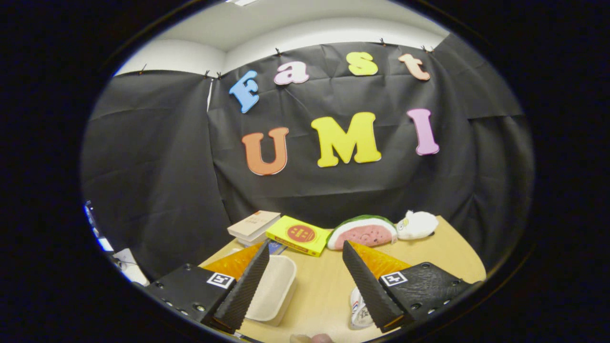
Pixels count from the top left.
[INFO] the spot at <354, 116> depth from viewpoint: 760 mm
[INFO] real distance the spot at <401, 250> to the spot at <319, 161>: 662 mm
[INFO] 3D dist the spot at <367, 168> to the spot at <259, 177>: 647 mm
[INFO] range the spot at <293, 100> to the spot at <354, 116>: 376 mm
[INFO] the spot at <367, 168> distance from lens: 785 mm
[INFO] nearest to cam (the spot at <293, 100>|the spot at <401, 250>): The spot at <401, 250>
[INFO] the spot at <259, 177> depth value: 939 mm
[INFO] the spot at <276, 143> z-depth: 887 mm
